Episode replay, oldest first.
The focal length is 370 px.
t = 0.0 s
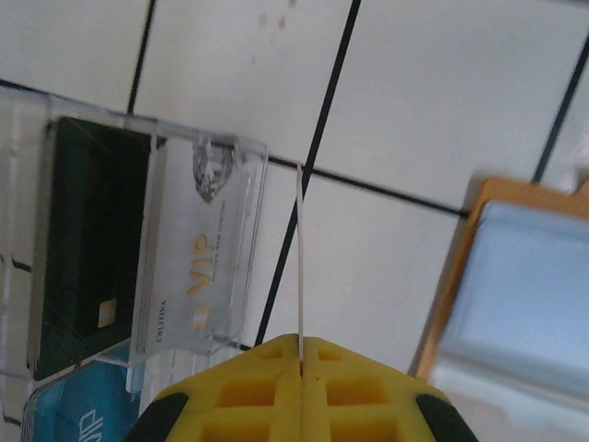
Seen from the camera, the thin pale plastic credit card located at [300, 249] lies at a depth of 18.0 cm.
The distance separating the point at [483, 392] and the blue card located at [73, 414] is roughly 17.5 cm.
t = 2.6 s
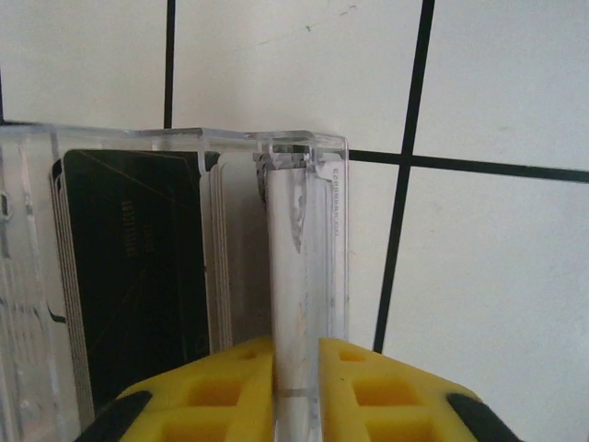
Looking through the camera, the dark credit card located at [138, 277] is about 9.2 cm away.
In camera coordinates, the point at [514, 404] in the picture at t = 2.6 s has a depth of 13.3 cm.
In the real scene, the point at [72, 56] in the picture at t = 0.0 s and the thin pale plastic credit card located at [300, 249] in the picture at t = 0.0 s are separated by 15.9 cm, point to point.
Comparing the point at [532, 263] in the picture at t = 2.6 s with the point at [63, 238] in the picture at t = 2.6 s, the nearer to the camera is the point at [63, 238] in the picture at t = 2.6 s.
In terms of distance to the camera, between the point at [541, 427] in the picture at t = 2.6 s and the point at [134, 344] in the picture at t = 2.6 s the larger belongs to the point at [541, 427] in the picture at t = 2.6 s.
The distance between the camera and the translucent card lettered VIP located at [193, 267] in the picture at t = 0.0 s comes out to 15.7 cm.
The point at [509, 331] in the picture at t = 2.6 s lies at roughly 12.9 cm from the camera.
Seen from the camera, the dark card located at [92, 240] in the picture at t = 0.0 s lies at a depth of 13.0 cm.
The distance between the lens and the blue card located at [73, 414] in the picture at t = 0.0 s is 14.0 cm.
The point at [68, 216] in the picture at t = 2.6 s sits 7.9 cm from the camera.
